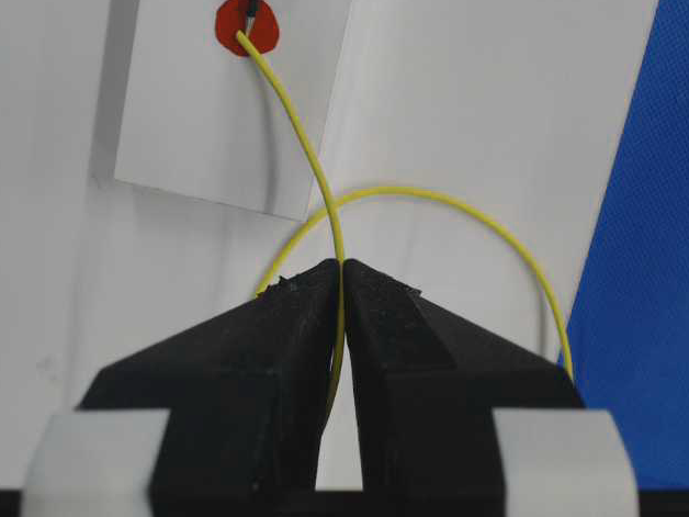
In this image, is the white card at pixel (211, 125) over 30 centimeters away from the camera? no
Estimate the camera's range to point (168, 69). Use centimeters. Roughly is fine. 19
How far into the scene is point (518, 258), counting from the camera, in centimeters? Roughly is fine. 22
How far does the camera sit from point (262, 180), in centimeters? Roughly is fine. 19
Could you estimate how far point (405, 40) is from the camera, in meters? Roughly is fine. 0.21
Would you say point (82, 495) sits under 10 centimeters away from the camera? yes
